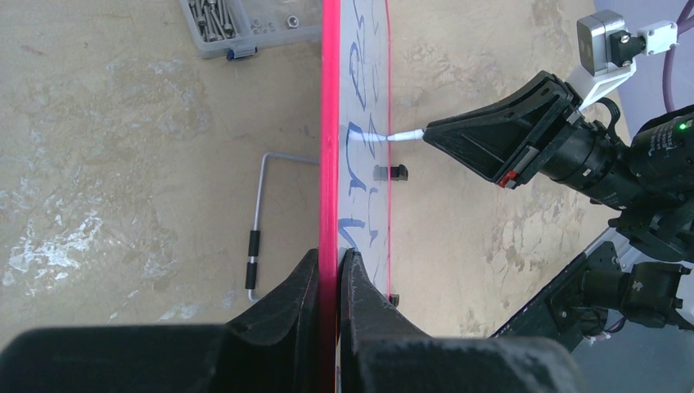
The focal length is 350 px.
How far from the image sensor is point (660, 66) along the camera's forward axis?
0.623 meters

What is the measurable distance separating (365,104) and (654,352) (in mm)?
859

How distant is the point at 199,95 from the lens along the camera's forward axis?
340mm

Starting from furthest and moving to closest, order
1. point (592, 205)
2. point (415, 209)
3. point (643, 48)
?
point (592, 205)
point (415, 209)
point (643, 48)

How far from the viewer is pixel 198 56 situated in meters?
0.340

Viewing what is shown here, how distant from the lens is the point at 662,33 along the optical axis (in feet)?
0.826

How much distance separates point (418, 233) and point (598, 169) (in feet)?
0.683

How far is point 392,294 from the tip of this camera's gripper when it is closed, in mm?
304

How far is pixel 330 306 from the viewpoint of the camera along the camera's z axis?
107 millimetres

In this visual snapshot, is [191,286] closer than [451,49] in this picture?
Yes

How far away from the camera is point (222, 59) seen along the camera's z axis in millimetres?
350

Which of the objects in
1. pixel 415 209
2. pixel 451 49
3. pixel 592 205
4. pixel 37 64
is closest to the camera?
pixel 37 64

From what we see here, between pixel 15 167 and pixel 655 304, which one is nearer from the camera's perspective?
pixel 15 167

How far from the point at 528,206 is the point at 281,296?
1.788 ft

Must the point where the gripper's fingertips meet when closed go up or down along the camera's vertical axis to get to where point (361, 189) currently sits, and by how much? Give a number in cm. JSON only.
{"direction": "up", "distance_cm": 2.9}

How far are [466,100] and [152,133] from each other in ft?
1.292

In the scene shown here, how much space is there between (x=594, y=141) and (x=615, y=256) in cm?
45.5

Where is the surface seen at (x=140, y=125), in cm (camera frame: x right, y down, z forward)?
(-19.3, -6.7, 31.7)

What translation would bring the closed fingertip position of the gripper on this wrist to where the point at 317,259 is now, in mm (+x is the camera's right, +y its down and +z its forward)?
(-4, -3, -23)

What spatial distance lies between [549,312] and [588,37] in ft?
1.450

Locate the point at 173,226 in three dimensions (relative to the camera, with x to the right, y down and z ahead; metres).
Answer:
(-0.168, 0.025, 0.328)

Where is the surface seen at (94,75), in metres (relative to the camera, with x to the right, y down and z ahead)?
(-0.225, -0.108, 0.303)

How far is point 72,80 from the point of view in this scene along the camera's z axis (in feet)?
0.969

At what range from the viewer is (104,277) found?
0.995 feet

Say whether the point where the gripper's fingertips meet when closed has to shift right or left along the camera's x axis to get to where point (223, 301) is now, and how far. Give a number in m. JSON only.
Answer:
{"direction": "left", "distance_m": 0.120}

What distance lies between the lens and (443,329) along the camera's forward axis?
1.548 ft

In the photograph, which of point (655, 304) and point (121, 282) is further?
point (655, 304)
